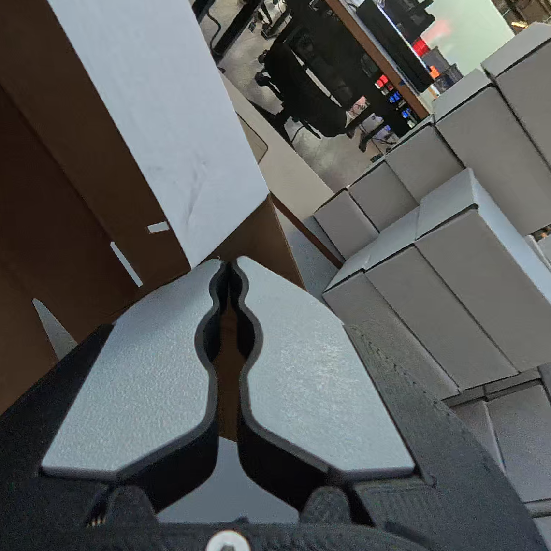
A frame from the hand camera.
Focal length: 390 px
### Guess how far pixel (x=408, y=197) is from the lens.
45.4 cm.

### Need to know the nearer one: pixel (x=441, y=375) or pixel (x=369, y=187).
Pixel (x=441, y=375).

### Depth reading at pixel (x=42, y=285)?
17.6 cm.

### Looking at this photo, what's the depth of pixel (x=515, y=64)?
37.0 cm.

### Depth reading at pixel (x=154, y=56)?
9.6 cm.

